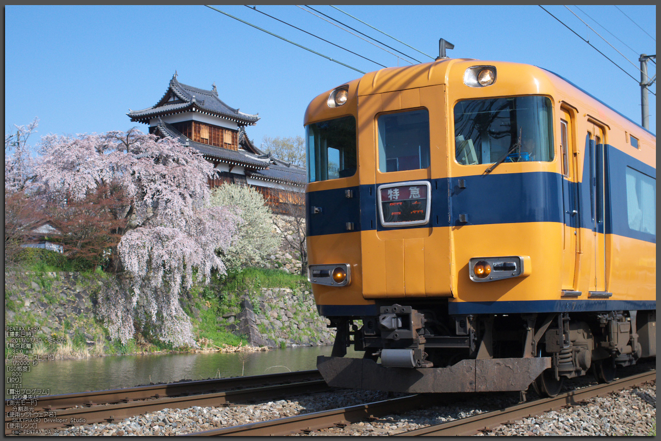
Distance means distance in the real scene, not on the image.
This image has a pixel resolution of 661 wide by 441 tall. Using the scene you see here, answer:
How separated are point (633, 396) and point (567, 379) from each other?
145 centimetres

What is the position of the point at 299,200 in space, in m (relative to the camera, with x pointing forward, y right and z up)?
(34.06, -1.77, 1.18)

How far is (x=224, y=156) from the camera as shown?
3198 centimetres

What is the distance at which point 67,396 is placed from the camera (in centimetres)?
654

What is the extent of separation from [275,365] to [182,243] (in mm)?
6377

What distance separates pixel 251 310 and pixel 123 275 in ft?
18.9

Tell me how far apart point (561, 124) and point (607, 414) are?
3151 millimetres

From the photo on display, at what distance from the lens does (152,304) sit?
19047 millimetres

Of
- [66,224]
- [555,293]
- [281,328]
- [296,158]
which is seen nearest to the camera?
[555,293]

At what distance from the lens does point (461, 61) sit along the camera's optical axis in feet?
20.7

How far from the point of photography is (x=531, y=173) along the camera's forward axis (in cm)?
588

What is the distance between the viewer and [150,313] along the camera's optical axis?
19250 mm

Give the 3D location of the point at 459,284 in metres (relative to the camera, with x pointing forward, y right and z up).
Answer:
(5.91, 1.30, -0.64)

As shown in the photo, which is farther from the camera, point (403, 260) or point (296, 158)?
point (296, 158)

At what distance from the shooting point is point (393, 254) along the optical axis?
612 centimetres

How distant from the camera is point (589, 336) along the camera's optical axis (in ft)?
23.4

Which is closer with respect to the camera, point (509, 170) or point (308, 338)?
point (509, 170)

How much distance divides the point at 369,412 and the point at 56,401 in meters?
3.44

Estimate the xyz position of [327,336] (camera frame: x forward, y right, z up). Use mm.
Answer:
(25125, -129, -4941)

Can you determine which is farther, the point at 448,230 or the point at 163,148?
the point at 163,148

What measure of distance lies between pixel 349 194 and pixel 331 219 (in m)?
0.37

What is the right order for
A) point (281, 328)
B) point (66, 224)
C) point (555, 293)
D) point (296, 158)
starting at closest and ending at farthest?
point (555, 293) → point (66, 224) → point (281, 328) → point (296, 158)

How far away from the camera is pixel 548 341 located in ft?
20.2
